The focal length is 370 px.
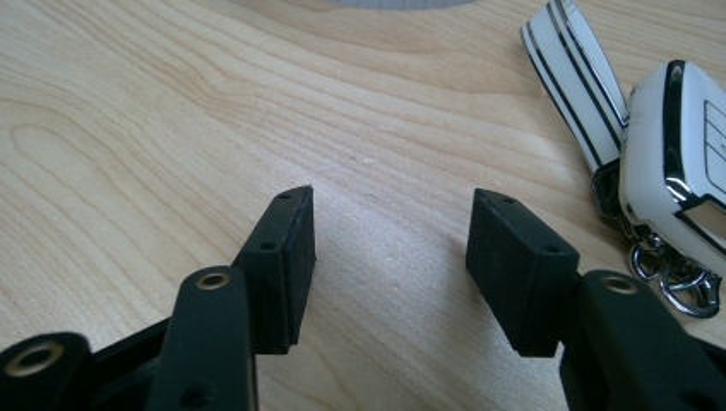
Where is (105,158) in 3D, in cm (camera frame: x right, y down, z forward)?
(-8.8, -1.6, 12.7)

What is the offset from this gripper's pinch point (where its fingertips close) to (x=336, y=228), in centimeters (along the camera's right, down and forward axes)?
(-1.7, 0.1, 0.2)

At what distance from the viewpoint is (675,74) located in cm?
10.6

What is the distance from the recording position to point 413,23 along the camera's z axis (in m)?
0.17

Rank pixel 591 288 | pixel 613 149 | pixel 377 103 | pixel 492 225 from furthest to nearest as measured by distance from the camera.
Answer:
pixel 377 103, pixel 613 149, pixel 492 225, pixel 591 288

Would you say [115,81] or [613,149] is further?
[115,81]

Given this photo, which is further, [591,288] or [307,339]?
[307,339]

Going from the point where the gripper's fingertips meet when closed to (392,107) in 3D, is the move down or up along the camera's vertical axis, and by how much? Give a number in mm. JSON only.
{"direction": "up", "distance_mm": 43}

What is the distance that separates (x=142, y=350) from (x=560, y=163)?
0.424ft

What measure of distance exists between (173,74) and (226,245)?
8.1 centimetres

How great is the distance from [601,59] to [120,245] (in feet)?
0.54

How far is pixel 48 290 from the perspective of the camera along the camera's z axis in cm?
10.4

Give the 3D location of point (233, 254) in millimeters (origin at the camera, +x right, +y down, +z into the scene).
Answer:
(-38, 15, 110)

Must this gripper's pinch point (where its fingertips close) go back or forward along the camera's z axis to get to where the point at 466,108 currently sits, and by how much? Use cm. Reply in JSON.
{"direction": "forward", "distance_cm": 2.7}

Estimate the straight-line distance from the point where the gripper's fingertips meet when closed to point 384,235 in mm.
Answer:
3

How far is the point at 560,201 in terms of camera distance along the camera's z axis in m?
0.12

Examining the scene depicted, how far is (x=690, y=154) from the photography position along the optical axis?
0.283 feet

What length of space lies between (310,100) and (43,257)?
98 millimetres

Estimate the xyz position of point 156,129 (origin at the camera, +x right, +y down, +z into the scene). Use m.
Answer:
(-0.074, -0.027, 0.133)

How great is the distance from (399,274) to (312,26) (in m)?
0.12

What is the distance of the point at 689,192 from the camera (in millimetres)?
81

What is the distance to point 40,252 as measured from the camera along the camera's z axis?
0.359 ft

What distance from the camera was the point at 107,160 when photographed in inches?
4.97

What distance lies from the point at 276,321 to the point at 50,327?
0.07 metres

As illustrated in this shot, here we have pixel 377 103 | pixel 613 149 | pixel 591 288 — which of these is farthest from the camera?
pixel 377 103

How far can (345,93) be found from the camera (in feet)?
0.47

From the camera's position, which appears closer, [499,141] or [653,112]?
[653,112]
